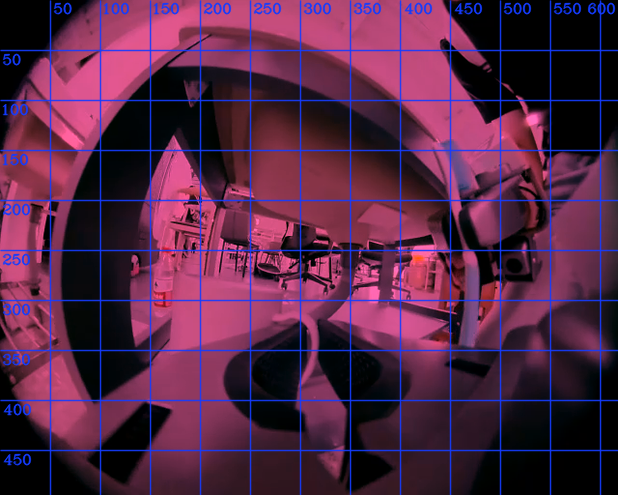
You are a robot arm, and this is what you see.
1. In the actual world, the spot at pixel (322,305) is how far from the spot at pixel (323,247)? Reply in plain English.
From the spot at pixel (322,305) to the spot at pixel (323,247) it is 1.091 m.
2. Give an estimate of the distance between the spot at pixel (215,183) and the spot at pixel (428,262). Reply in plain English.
The direct distance between the spot at pixel (215,183) and the spot at pixel (428,262) works out to 4.049 m.
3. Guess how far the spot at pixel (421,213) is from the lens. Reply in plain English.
The camera is separated from the spot at pixel (421,213) by 0.212 m.
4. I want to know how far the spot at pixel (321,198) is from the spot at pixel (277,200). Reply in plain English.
Straight-line distance, the spot at pixel (321,198) to the spot at pixel (277,200): 0.083 m.
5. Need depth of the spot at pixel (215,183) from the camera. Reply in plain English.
Measured from the camera, the spot at pixel (215,183) is 0.276 m away.
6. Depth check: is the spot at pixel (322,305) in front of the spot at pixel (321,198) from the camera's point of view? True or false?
false
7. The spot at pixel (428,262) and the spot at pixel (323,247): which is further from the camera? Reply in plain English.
Looking at the spot at pixel (428,262) and the spot at pixel (323,247), the one further back is the spot at pixel (428,262).
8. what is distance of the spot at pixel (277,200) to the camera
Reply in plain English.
The spot at pixel (277,200) sits 0.256 m from the camera.
